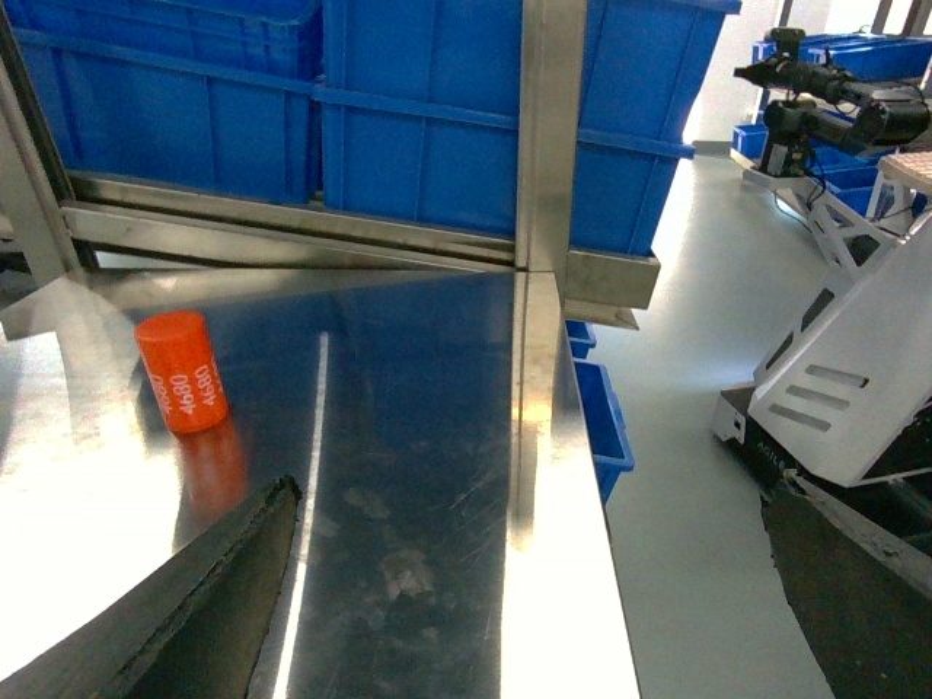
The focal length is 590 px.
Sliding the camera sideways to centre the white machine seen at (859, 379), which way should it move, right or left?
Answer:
right
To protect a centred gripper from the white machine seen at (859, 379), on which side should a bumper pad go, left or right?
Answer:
right
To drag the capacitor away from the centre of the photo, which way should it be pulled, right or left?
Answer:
left
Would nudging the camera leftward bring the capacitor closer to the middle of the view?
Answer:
yes
